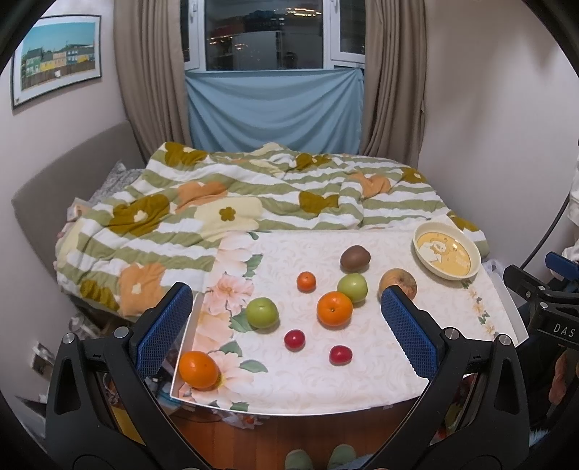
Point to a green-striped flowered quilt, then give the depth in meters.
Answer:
(253, 203), 0.902 meters

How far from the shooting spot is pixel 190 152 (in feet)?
3.52

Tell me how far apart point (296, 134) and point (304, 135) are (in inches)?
2.36

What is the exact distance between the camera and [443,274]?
367 mm

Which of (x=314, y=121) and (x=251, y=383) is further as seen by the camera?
(x=314, y=121)

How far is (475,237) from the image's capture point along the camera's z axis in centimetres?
60.8

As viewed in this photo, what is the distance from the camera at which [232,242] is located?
0.51 metres

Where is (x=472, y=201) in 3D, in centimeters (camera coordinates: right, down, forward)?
(97.1, -10.3, 87.1)

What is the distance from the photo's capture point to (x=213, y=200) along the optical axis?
0.93 metres

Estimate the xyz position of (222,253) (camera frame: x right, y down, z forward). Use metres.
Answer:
(-0.145, 0.072, 0.476)

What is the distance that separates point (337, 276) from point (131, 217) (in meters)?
0.90

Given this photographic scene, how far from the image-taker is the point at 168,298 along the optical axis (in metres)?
0.09

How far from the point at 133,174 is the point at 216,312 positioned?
1189 mm

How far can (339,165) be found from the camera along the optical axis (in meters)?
1.25

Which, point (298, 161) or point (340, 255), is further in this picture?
point (298, 161)

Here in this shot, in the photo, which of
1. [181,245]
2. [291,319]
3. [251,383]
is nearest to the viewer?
[251,383]

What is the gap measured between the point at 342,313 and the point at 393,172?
3.536 ft

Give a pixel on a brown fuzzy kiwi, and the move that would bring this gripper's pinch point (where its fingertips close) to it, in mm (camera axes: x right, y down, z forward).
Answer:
[355,257], offset (131, 36, 287)

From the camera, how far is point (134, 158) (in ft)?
4.27
